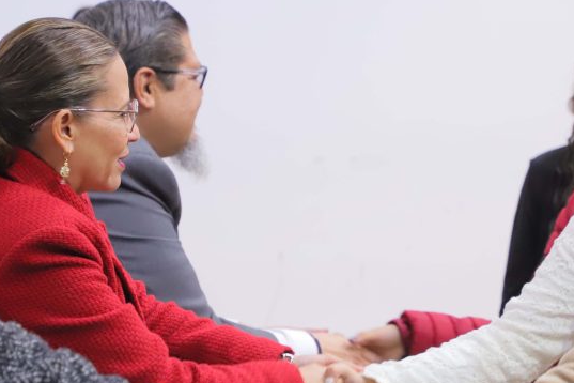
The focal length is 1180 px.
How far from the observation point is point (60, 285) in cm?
191

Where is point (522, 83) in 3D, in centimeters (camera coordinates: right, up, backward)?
(87, 40, -437)

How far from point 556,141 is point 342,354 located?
178 cm

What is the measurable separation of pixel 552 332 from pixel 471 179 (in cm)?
228

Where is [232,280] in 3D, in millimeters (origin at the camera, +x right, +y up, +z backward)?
(-199, -326, -4327)

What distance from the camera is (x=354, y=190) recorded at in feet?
14.3

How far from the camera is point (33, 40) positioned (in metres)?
2.25

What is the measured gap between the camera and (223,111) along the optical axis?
4.32 meters

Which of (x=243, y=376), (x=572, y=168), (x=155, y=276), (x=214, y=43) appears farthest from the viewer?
(x=214, y=43)

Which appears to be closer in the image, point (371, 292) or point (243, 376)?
point (243, 376)

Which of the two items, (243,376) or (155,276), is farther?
(155,276)

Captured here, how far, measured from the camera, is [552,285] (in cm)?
212

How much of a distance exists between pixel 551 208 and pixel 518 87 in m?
0.82

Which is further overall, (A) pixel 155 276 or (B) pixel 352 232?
(B) pixel 352 232

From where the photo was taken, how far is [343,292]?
171 inches

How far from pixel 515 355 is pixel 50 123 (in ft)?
3.11

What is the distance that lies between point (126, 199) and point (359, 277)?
1668 millimetres

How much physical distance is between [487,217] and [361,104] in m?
0.63

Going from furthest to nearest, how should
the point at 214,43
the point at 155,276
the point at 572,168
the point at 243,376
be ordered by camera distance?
the point at 214,43 → the point at 572,168 → the point at 155,276 → the point at 243,376

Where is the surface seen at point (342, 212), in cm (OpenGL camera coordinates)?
(20, -8, -435)

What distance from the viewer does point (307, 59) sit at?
4.33 m

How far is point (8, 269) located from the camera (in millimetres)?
1897

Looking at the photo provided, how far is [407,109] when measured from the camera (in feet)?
14.3
